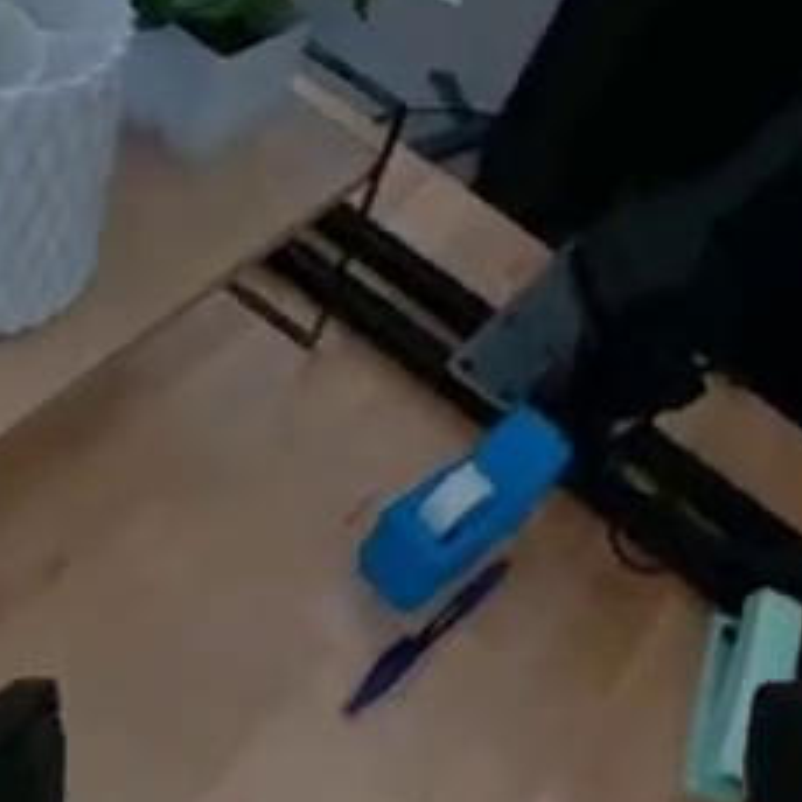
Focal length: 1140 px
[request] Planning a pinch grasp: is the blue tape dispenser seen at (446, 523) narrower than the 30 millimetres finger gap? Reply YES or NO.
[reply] NO.
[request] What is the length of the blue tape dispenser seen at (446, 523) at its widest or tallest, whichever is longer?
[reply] 134 millimetres.
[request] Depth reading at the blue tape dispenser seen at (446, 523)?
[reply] 591 millimetres.
